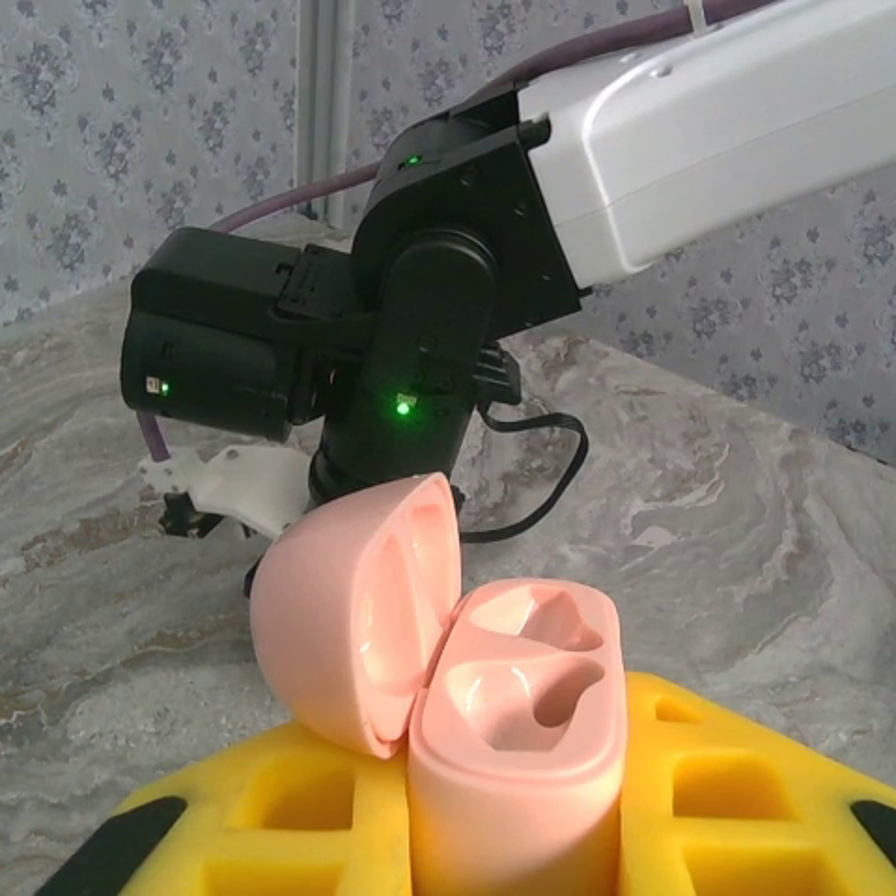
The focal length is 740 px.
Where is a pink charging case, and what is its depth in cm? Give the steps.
Pixel: (501, 682)
Edge pixels: (269, 685), (624, 685)
Apparent size = 624 − 269 = 355 px
True size ≈ 3.5 cm
Depth = focal length × true size ÷ apparent size = 740 × 3.5 ÷ 355 = 7.3 cm
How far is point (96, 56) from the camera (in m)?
0.571
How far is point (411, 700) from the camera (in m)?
0.071
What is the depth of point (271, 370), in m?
0.262
